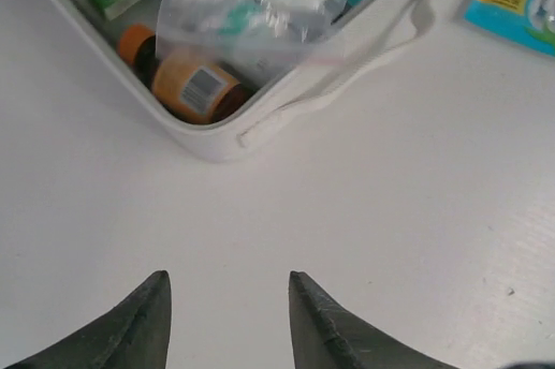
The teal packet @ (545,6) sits 32.0 centimetres from the gripper's fingertips.
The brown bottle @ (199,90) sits 18.8 centimetres from the gripper's fingertips.
